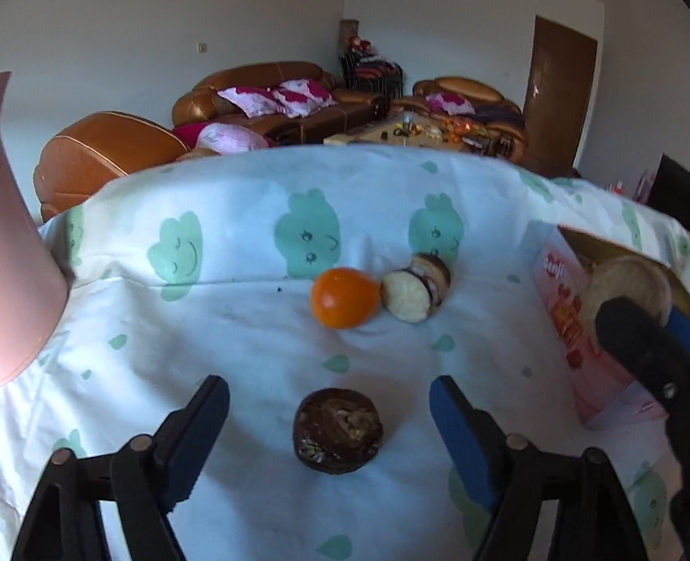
what is distance of the dark brown round fruit at 337,431 to the camera
A) 109 mm
B) 14 mm
C) 54 mm
D) 27 mm
A) 109 mm
How far off is the surface at 498,524 from whoever took this picture?
A) 38 mm
B) 8 mm
C) 18 mm
D) 83 mm
A) 38 mm
Is the surface at 440,57 further away from the camera than the surface at 334,286?
A) No
B) Yes
B) Yes
Quick one: depth of the box at 584,347?
A) 266 mm
B) 143 mm
C) 494 mm
B) 143 mm
Distance between the dark brown round fruit at 337,431 and the box at 584,347 please
A) 92 mm
B) 54 mm
C) 32 mm
D) 155 mm
D) 155 mm
the depth at the surface at 72,338?
A) 145 mm
B) 207 mm
A) 145 mm
For the log: distance between the surface at 426,86 and the surface at 72,338?
A) 8530 mm
B) 4110 mm
B) 4110 mm
How far is the surface at 107,340 from where the picture was taken?
A) 143 mm
B) 77 mm
A) 143 mm
